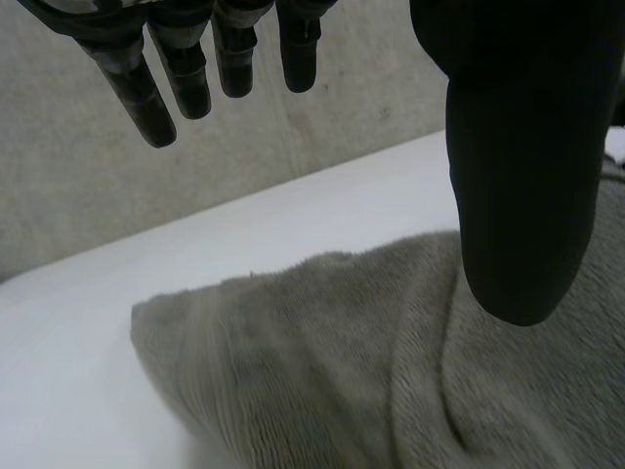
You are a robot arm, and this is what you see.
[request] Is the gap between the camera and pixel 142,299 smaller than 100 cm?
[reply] Yes
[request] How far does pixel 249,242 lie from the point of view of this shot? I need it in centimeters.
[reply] 58.6 cm or so.
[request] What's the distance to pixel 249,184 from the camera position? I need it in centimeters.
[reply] Roughly 74.1 cm.
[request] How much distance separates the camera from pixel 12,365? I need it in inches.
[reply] About 17.1 in.
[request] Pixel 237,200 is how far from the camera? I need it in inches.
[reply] It's about 28.8 in away.
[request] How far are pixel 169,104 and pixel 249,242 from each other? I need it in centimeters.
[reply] It's about 28.5 cm.
